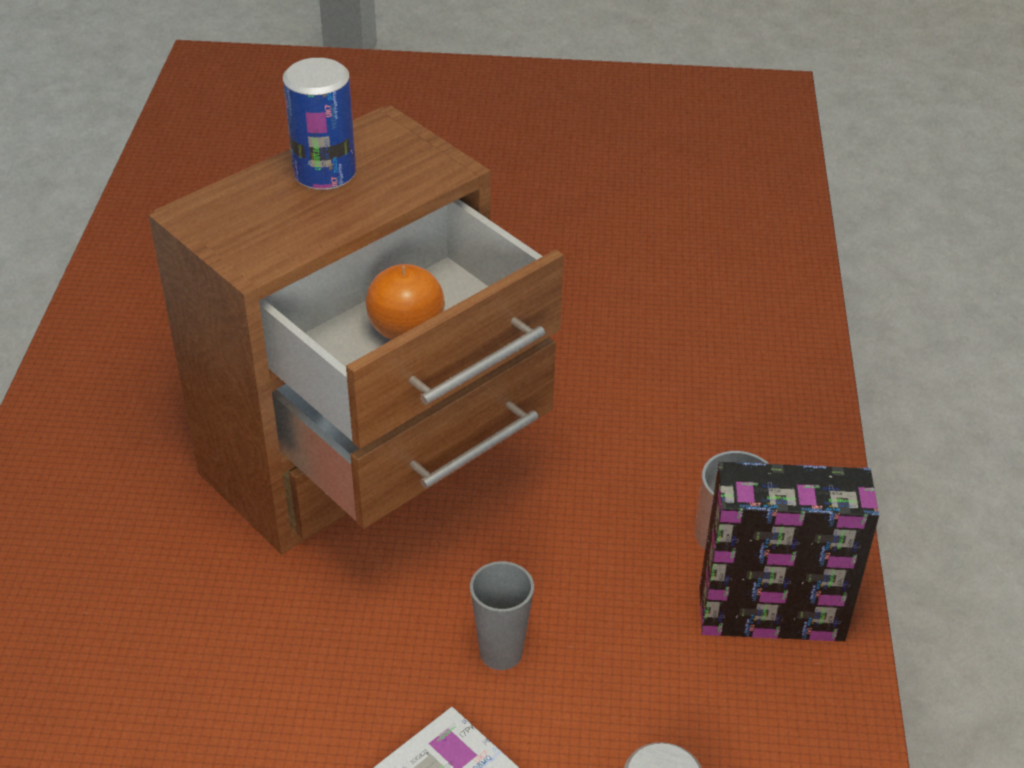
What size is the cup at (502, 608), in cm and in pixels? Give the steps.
True size ≈ 11.7 cm
Endpoints: (502, 562), (502, 669)
Size in pixels = 669 - 562 = 107 px
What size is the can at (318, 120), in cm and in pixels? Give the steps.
True size ≈ 13.4 cm
Endpoints: (314, 58), (324, 189)
Size in pixels = sqrt((324 - 314)^2 + (189 - 58)^2) = 131 px
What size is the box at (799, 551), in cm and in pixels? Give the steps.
True size ≈ 16.5 cm
Endpoints: (705, 547), (868, 555)
Size in pixels = sqrt((868 - 705)^2 + (555 - 547)^2) = 163 px
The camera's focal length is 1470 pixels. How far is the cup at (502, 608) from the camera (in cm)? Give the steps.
Depth = focal length * true size / size in pixels = 1470 * 11.7 / 107 = 160.7 cm
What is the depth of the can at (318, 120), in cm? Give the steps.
Depth = focal length * true size / size in pixels = 1470 * 13.4 / 131 = 150.4 cm
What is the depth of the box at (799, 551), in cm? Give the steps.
Depth = focal length * true size / size in pixels = 1470 * 16.5 / 163 = 148.8 cm
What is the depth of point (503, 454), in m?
1.786
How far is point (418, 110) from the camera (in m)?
2.345
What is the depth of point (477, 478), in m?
1.756
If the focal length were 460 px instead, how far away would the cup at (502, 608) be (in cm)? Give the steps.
Depth = focal length * true size / size in pixels = 460 * 11.7 / 107 = 50.3 cm
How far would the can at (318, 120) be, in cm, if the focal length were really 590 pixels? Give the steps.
Depth = focal length * true size / size in pixels = 590 * 13.4 / 131 = 60.4 cm
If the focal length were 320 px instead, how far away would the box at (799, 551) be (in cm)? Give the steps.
Depth = focal length * true size / size in pixels = 320 * 16.5 / 163 = 32.4 cm
